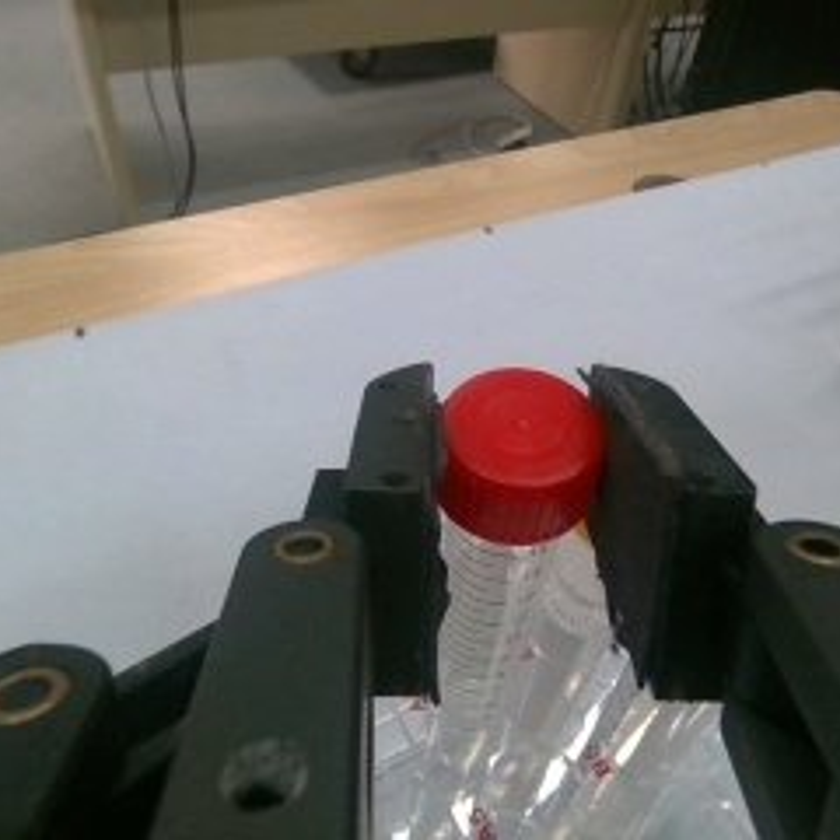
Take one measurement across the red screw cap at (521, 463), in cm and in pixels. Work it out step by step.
True span ≈ 2.2 cm
Opposite edges: (518, 544), (525, 373)
Span in pixels = √((525 - 518)² + (544 - 373)²) = 171 px
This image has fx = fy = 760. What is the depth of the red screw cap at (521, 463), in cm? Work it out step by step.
Distance from the camera = focal length × true span / span in pixels = 760 × 2.2 / 171 = 9.8 cm
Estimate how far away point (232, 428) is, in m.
0.28
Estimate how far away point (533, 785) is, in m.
0.12
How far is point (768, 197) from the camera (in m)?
0.43
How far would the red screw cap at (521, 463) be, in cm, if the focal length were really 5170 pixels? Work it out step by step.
Distance from the camera = focal length × true span / span in pixels = 5170 × 2.2 / 171 = 66.5 cm
